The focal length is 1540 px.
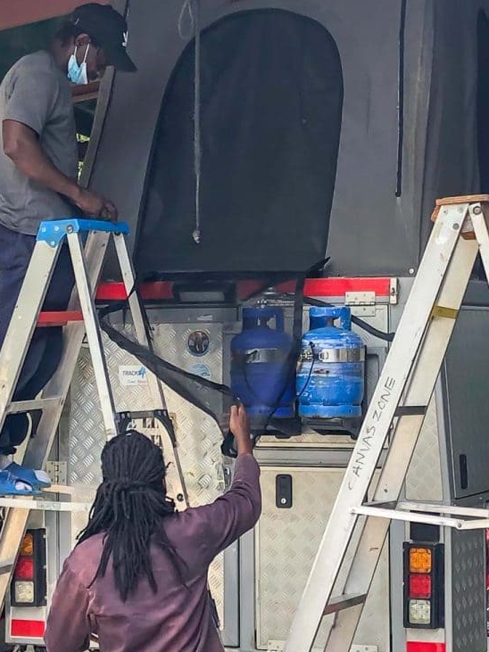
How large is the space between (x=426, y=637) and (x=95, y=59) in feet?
8.09

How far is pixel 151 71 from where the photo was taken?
6.33 m

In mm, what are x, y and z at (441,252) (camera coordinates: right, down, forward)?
(596, -221, 4654)

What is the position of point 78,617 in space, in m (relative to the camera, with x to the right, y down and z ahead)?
(-0.47, 0.83, 4.33)

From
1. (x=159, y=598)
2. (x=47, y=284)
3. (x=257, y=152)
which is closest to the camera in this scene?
(x=159, y=598)

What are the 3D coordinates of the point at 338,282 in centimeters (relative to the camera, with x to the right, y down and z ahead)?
(34, -16, 559)

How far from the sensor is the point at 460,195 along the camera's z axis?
17.4 ft

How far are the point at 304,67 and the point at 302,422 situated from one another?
5.28 feet

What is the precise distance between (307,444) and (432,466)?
494 mm

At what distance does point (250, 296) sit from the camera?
572 cm

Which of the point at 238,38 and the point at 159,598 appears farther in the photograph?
the point at 238,38

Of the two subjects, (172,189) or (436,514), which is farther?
(172,189)

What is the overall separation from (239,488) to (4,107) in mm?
1877

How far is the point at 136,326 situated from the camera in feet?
18.4

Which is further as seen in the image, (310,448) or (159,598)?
(310,448)

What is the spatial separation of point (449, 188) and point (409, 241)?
33 centimetres

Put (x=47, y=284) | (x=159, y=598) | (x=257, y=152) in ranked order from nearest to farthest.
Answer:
(x=159, y=598) < (x=47, y=284) < (x=257, y=152)

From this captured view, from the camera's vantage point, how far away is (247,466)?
4595 mm

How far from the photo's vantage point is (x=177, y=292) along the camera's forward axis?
591 centimetres

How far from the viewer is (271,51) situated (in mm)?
6199

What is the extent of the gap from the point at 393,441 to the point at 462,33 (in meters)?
1.89

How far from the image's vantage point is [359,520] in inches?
188

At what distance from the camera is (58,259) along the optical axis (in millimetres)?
5533
